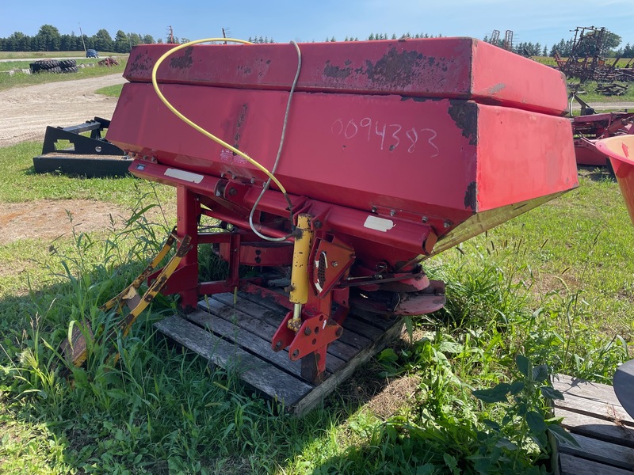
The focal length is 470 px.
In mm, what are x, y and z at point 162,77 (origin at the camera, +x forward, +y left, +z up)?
(2818, 923, 961)

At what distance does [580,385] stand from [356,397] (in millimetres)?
1181

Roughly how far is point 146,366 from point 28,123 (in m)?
12.7

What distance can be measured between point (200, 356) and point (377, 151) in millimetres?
1646

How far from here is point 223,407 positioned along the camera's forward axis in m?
2.41

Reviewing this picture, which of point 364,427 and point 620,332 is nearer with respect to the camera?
point 364,427

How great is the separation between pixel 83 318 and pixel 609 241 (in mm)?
5132

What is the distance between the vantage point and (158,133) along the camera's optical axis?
9.12 feet

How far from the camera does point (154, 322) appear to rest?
309cm

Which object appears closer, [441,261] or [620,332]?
[620,332]

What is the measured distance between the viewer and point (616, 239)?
516cm

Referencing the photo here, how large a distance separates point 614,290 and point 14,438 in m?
4.36

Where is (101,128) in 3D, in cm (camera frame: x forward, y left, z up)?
(823, 376, 190)

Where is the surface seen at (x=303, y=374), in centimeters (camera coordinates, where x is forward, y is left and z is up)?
(255, 8, -74)

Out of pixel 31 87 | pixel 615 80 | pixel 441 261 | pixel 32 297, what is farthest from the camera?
pixel 615 80

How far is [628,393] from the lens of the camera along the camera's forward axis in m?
1.64

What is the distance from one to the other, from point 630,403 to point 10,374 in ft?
9.67

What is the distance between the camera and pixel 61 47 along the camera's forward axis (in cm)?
6362

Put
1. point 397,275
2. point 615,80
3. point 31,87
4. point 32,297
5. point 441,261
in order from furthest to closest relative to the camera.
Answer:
point 615,80 > point 31,87 > point 441,261 > point 32,297 > point 397,275

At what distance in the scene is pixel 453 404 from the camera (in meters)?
2.59

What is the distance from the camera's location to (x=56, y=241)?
4.47 meters

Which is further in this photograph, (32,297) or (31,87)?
(31,87)

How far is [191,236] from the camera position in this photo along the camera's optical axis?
3.02 metres
